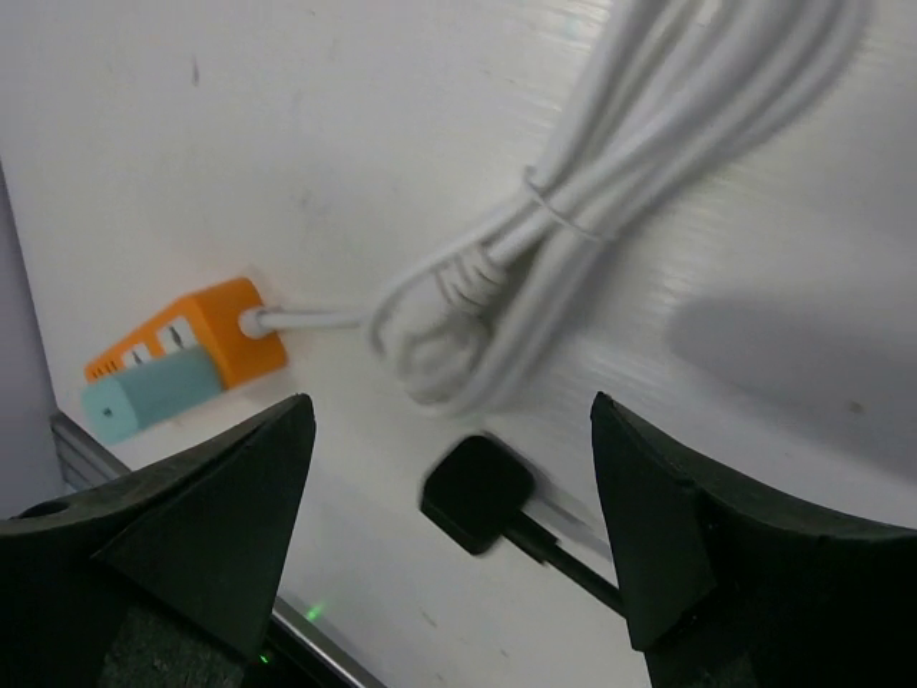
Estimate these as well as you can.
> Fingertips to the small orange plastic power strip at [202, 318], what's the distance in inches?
around 6 inches
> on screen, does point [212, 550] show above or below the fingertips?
below
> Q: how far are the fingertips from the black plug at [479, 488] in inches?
around 3 inches
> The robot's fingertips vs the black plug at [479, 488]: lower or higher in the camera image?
higher
